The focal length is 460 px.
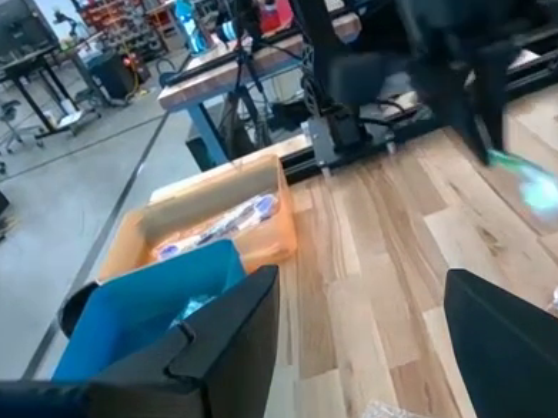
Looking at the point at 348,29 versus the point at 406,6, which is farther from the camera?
the point at 348,29

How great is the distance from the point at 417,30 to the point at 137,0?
572.3 cm

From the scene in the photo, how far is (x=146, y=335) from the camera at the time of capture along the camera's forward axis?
1.864 ft

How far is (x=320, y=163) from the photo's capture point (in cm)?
72.3

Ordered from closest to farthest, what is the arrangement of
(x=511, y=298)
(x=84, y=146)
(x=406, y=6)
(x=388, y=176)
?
(x=511, y=298)
(x=406, y=6)
(x=388, y=176)
(x=84, y=146)

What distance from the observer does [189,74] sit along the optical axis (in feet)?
6.11

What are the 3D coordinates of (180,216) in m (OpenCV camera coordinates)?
(-0.153, 0.011, 0.752)

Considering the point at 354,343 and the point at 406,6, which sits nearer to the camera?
the point at 406,6

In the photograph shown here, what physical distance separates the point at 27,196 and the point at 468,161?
470.0cm

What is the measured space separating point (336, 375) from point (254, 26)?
1496mm

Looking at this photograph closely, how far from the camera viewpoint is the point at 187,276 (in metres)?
0.57

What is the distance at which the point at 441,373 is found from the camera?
0.36 meters

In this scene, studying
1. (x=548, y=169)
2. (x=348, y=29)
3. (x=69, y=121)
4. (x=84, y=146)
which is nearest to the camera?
(x=548, y=169)

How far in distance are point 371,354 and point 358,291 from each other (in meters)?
0.09

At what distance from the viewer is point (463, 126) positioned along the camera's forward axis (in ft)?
1.07

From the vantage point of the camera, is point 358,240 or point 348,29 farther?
point 348,29

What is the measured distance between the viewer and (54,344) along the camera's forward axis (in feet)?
7.58

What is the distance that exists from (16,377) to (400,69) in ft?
7.99

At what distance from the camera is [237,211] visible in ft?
2.24

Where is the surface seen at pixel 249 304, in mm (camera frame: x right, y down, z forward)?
(-5, 17, 84)

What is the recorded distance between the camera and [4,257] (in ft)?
11.55

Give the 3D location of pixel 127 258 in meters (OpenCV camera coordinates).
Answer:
(-0.210, 0.070, 0.673)

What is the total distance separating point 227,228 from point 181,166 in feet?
9.98
